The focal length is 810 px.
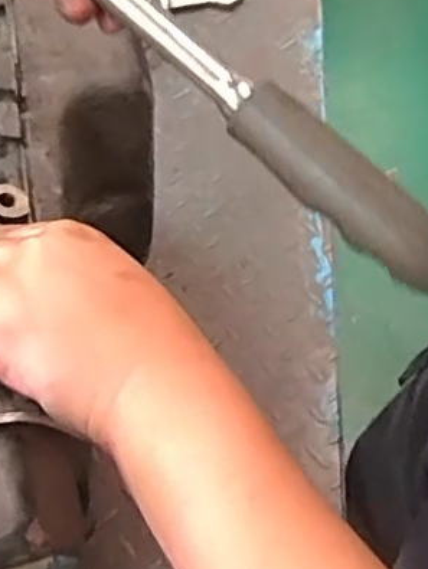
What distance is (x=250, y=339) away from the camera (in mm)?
730

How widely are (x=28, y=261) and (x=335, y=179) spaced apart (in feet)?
0.420

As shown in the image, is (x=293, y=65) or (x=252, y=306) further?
(x=293, y=65)

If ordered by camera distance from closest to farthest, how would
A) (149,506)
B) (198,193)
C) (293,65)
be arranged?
(149,506), (198,193), (293,65)

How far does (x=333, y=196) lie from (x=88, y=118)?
295 mm

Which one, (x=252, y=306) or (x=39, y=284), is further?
(x=252, y=306)

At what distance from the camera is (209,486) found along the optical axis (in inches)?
11.48

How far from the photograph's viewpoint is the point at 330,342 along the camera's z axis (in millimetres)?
727

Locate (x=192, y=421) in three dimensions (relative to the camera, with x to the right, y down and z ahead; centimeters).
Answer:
(-0.8, 5.2, 30.5)

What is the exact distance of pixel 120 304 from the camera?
337 mm

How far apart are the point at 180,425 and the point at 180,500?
0.029 meters

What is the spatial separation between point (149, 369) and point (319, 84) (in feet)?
2.195

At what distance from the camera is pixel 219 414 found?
30.7 cm

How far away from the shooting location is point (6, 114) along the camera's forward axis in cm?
51.0

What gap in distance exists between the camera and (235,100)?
1.057 feet

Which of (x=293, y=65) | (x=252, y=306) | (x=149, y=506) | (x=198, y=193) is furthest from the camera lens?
(x=293, y=65)

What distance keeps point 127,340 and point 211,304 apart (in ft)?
1.418

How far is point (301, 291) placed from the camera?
759mm

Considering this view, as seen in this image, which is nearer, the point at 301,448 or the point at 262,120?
the point at 262,120

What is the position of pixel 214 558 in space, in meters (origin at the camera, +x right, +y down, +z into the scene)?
(0.000, 0.097, 0.279)

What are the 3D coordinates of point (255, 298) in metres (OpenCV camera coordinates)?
(0.039, 0.014, 0.759)

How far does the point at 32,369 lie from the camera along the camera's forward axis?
32.3cm

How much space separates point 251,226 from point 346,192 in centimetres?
49.1
